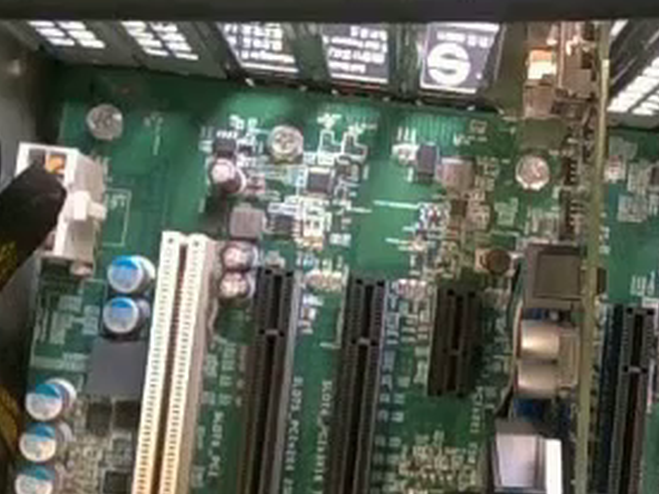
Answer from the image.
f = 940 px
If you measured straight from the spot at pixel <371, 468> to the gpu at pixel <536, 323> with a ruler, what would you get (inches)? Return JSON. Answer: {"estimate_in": 3}
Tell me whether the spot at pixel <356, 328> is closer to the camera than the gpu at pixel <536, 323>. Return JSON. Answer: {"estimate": false}
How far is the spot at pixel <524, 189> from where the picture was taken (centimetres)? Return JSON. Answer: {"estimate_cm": 22}
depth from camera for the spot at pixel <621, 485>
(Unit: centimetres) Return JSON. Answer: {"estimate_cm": 21}
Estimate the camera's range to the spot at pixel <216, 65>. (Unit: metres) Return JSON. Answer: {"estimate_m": 0.22}
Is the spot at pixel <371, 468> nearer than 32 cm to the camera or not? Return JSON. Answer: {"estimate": true}
